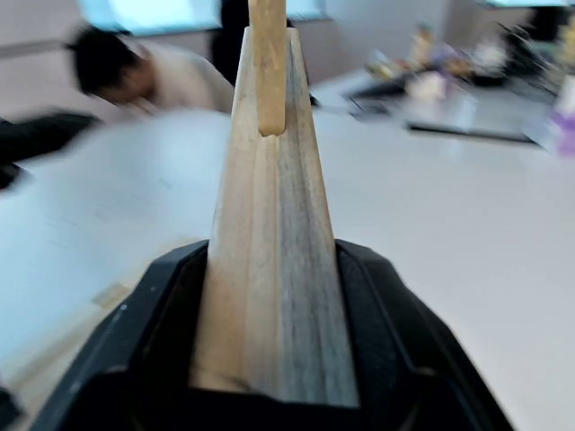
[INFO] the spot at (268, 56) depth: 0.10 meters
[INFO] the spot at (314, 337) camera depth: 0.07 meters
[INFO] lens-to-spot at (343, 309) distance: 0.07 meters
[INFO] the spot at (564, 158) vs the spot at (286, 250) closest: The spot at (286, 250)
[INFO] distance camera to the spot at (247, 118): 0.12 meters
[INFO] distance camera to the spot at (312, 143): 0.11 meters
[INFO] the spot at (286, 250) to the spot at (314, 337) straight line: 0.03 meters
